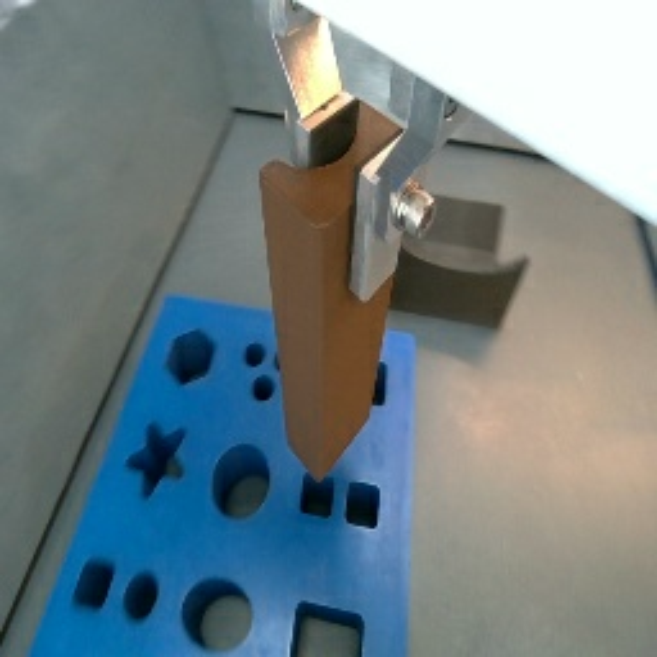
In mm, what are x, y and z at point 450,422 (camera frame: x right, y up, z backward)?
(118, -62, -366)

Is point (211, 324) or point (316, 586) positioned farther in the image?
point (211, 324)

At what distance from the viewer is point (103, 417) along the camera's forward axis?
1.219ft

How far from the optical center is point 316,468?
23.3 cm

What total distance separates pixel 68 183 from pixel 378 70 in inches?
15.56

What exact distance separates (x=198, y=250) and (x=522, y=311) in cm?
36.1

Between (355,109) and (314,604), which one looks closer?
(355,109)

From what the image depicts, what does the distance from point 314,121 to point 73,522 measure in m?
0.331

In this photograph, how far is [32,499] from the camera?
12.28 inches

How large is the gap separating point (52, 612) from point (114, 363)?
0.583 ft

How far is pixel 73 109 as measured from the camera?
32.0 cm

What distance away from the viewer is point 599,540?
0.318 meters

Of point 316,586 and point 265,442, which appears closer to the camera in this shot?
point 316,586

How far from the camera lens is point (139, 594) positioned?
0.274 m

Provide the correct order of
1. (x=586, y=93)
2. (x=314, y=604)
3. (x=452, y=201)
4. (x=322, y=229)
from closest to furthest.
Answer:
(x=586, y=93)
(x=322, y=229)
(x=314, y=604)
(x=452, y=201)

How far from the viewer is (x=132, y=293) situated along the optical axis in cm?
41.2

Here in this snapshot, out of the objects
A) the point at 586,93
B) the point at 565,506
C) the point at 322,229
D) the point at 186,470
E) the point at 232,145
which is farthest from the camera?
the point at 232,145

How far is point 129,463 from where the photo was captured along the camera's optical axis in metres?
0.302

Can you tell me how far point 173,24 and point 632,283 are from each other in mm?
550

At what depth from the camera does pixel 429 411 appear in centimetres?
37.1

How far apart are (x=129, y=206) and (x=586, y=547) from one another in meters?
0.466

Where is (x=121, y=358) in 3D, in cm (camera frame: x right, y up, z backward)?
(-20.0, -2.0, -40.2)

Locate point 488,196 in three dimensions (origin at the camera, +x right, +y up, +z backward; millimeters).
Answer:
(211, 127, -503)
